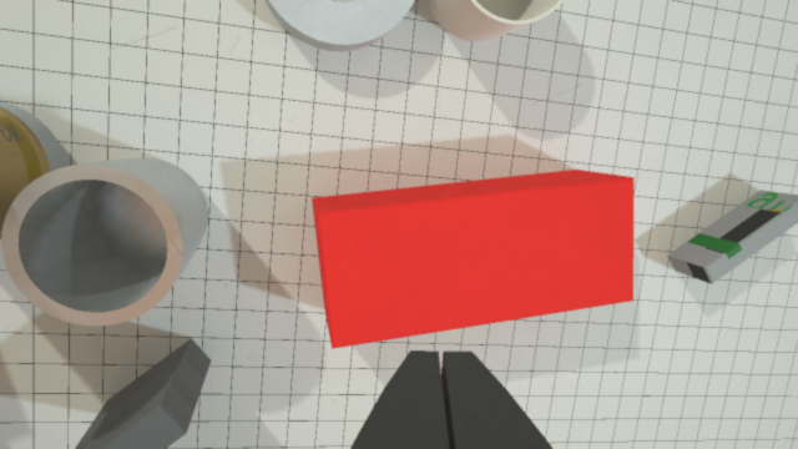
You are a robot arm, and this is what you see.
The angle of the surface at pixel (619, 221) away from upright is 90°.
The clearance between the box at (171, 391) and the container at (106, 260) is 3.1 cm.
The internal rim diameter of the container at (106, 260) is 3.9 cm.
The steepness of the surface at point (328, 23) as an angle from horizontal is 0°.
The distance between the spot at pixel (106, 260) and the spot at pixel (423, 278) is 11.8 cm.
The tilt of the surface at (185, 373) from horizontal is 90°.
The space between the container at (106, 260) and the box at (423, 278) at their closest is 4.1 cm.
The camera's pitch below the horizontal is 75°.
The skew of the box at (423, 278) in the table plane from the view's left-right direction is 5°.
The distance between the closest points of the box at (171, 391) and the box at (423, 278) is 5.2 cm.
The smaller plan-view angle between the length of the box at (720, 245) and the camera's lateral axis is 32°.
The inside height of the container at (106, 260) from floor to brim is 5.6 cm.
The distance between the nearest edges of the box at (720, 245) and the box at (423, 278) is 4.8 cm.
